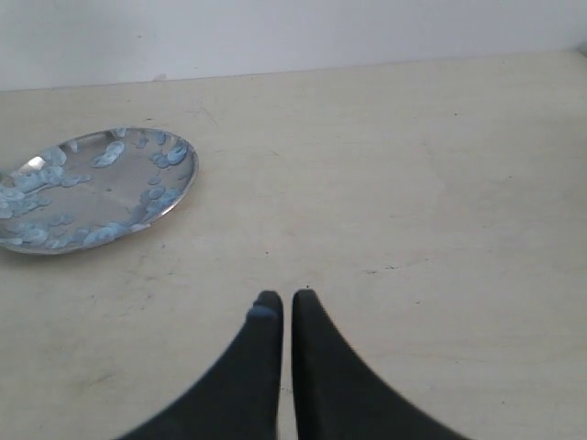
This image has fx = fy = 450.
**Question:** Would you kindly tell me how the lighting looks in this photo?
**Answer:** The lighting is soft and fairly even, without harsh shadows.

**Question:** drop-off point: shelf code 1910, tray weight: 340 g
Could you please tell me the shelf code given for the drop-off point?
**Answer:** The shelf code for the drop-off point is 1910.

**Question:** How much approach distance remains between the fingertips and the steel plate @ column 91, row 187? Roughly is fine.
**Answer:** Measured along the approach axis, the fingertips are short of the steel plate @ column 91, row 187 by 35 cm.

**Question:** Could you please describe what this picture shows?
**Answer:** A metal plate with pale blue patches sits towards the left of a light, wood-like tabletop, with a pale wall behind it and two dark gripper fingers reaching in from the bottom.

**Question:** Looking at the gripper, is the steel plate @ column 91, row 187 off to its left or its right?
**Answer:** In the photo, the steel plate @ column 91, row 187 is found to the left of the gripper.

